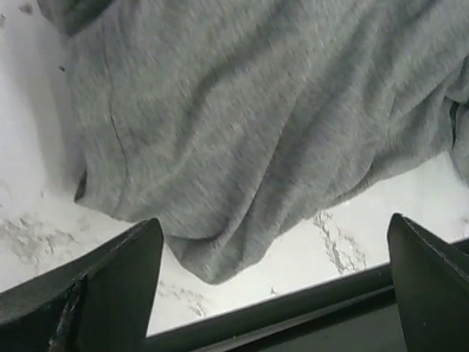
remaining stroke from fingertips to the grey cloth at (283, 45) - 114 millimetres
